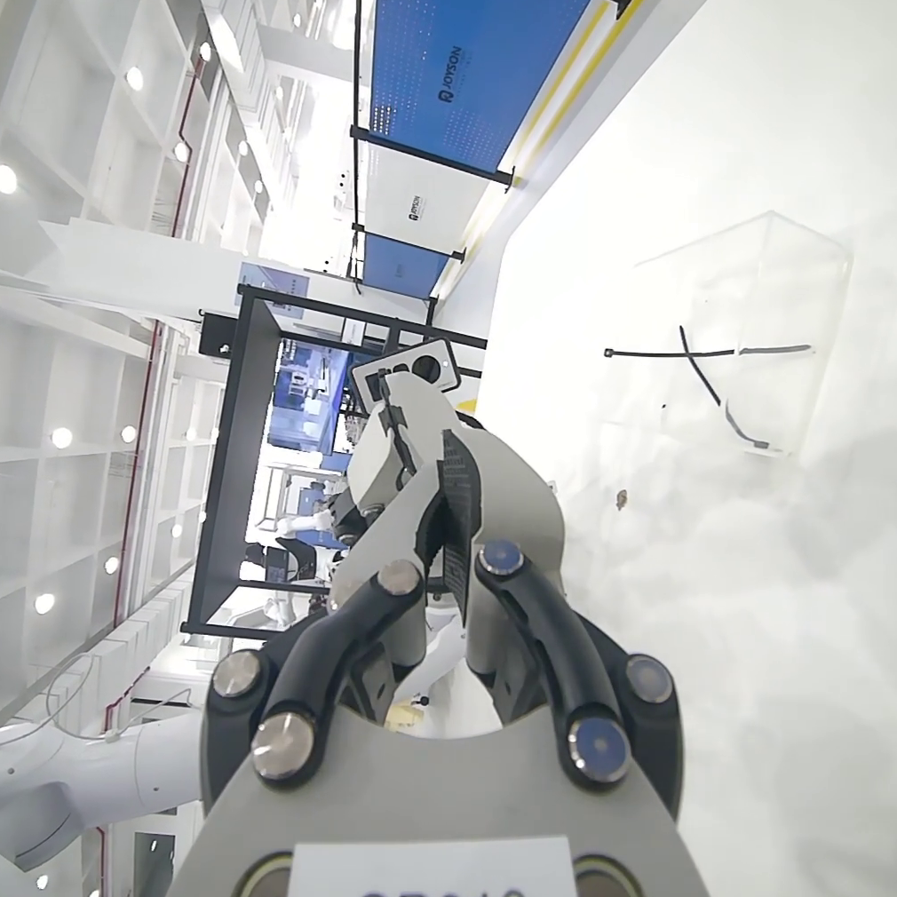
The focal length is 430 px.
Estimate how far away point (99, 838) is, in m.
3.352
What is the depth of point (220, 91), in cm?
363.0
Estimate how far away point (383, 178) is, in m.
2.822
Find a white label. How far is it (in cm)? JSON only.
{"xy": [484, 870], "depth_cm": 5.5}
